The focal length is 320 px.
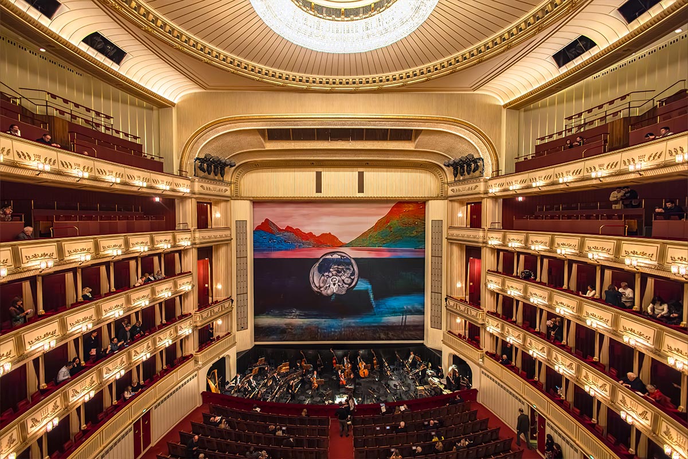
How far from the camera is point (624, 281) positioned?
884cm

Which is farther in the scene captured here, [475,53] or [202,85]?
[202,85]

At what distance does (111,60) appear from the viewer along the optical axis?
10766 mm

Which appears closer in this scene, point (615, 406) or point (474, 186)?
point (615, 406)

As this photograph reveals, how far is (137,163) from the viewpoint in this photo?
37.2 feet

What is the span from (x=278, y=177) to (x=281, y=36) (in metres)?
7.57

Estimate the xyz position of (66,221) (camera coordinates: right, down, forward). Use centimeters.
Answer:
(-818, -24, 931)

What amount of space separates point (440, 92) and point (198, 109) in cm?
1085

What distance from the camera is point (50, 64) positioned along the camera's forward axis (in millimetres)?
9930

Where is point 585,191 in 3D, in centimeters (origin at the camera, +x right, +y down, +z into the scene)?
(863, -134, 1130)

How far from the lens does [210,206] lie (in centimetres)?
1558

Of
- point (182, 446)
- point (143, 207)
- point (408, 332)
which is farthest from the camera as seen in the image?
point (408, 332)

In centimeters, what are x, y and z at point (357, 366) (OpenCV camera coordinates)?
(71, 722, 1662)

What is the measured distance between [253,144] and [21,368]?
11.5m

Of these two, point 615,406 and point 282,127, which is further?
point 282,127

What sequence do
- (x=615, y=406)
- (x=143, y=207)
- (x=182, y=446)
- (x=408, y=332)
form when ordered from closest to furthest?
(x=615, y=406), (x=182, y=446), (x=143, y=207), (x=408, y=332)

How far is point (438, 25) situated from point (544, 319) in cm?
1078

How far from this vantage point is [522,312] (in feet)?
41.1

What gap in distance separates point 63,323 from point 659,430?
1479 cm

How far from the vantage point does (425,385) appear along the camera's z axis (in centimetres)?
1518

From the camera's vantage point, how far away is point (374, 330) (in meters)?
17.5

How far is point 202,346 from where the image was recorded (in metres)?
14.4

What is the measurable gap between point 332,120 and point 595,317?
472 inches
